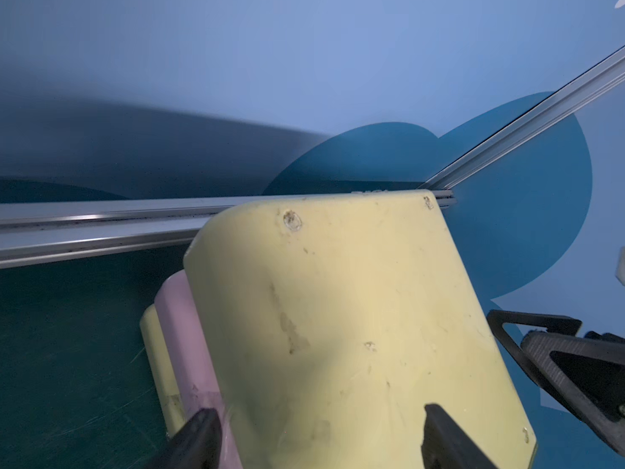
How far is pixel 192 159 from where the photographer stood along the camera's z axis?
28.2 centimetres

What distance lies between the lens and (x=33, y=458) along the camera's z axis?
0.214 m

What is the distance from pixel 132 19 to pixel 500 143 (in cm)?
58.2

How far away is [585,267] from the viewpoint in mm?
483

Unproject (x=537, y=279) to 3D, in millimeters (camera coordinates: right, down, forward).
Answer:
(445, 83, 540)

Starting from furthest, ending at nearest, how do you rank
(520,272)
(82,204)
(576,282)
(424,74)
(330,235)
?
(520,272) > (576,282) > (424,74) > (82,204) > (330,235)

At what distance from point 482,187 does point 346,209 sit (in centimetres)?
55.3

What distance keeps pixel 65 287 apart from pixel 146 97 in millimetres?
174

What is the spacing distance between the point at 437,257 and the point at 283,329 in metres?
0.134

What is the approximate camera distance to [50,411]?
22.7 cm

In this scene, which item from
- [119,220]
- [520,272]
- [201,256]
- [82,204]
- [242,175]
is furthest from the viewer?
[520,272]

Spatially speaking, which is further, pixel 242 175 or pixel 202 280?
pixel 242 175

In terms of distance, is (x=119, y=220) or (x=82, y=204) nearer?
(x=82, y=204)

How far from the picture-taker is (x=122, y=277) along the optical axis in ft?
0.929

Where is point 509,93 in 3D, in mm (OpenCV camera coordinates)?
(281, -187, 391)

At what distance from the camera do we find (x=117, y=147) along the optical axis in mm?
236

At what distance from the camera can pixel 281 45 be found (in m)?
0.203

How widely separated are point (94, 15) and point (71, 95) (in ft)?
0.189

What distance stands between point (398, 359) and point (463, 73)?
0.307 metres

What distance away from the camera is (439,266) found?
0.199m

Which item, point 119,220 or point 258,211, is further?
point 119,220

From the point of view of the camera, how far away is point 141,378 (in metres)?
0.263

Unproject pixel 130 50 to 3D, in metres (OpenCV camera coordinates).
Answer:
(-0.107, -0.102, 0.173)
